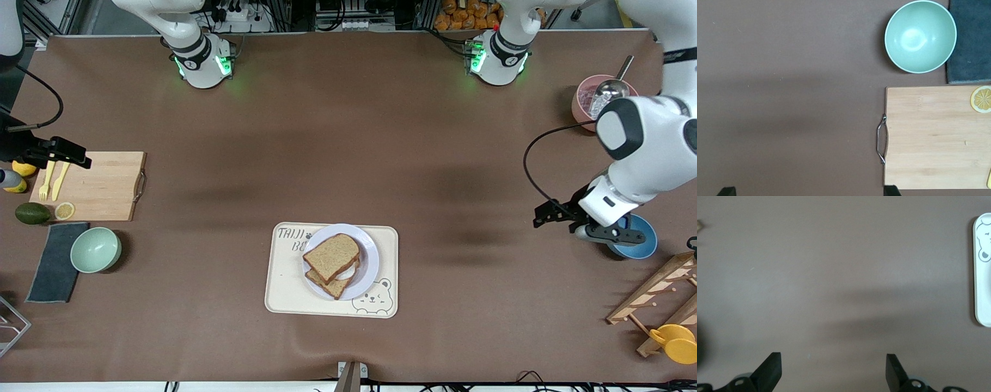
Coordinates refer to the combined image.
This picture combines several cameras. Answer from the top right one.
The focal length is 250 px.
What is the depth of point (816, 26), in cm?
51.4
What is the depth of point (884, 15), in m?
0.505
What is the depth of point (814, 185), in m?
0.580
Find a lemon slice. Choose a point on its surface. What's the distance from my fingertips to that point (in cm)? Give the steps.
Where the fingertips would meet: pixel (811, 189), depth ≈ 16.4 cm
Lemon slice: pixel (985, 98), depth ≈ 51.9 cm
Forward = object depth - fingertip depth = 51.9 - 16.4 = 35.5 cm
Right of the fingertips ≈ 34.2 cm
Down from the fingertips ≈ -6.0 cm
Total distance = sqrt(forward^2 + right^2 + down^2) = sqrt(35.5^2 + 34.2^2 + (-6.0)^2) = 49.7 cm
